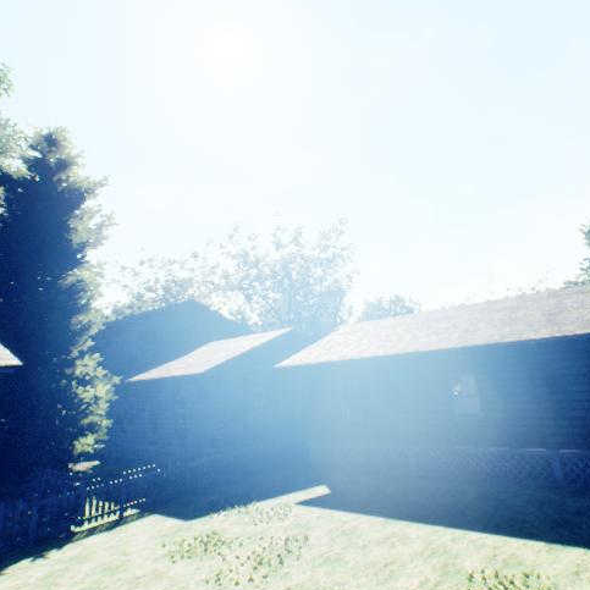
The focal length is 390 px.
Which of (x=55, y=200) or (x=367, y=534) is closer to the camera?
(x=367, y=534)

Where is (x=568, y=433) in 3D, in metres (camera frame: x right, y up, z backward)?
(8.59, -4.30, -11.84)

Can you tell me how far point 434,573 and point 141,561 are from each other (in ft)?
22.5

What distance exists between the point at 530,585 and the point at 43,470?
51.8 ft

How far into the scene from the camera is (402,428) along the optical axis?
15.6 metres

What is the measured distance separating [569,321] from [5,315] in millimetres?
19209

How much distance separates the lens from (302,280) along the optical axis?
53641mm

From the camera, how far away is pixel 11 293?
629 inches

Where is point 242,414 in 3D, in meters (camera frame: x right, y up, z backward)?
(-2.47, -5.86, -20.33)

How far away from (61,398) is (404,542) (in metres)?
13.1

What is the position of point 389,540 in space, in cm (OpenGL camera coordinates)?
(232, -585, -972)

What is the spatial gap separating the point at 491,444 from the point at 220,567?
366 inches

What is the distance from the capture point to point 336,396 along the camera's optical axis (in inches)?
700

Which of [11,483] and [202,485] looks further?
[202,485]

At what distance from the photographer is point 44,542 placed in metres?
12.5

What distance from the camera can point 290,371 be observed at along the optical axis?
23396 millimetres

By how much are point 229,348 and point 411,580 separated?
53.1 feet

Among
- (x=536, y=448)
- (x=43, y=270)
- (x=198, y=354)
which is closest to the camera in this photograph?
(x=536, y=448)

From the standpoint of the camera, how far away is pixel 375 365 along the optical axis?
16.6 metres

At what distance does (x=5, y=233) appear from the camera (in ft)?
55.1

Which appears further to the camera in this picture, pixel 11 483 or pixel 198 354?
pixel 198 354

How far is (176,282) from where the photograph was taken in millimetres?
72014

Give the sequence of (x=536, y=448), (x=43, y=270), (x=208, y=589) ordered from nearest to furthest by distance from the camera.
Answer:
(x=208, y=589)
(x=536, y=448)
(x=43, y=270)
